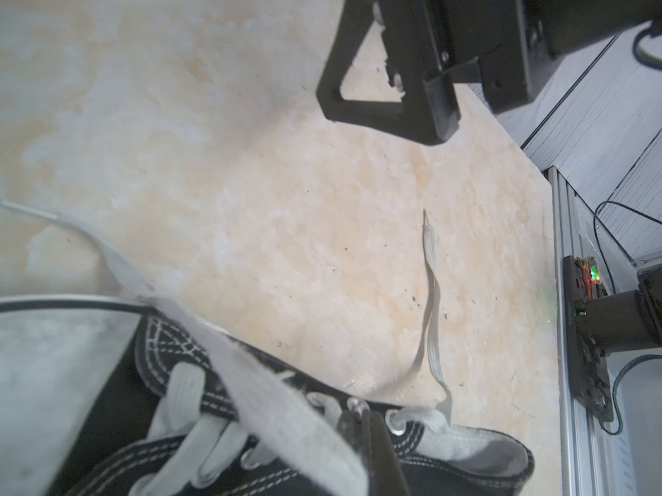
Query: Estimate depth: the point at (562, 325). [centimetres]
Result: The camera sees the point at (562, 325) at a depth of 31.0 cm.
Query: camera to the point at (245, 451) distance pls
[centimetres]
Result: From the viewpoint of this photo, the point at (245, 451) is 9.9 cm away.
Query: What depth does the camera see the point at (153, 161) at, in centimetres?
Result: The camera is separated from the point at (153, 161) by 16.0 cm.
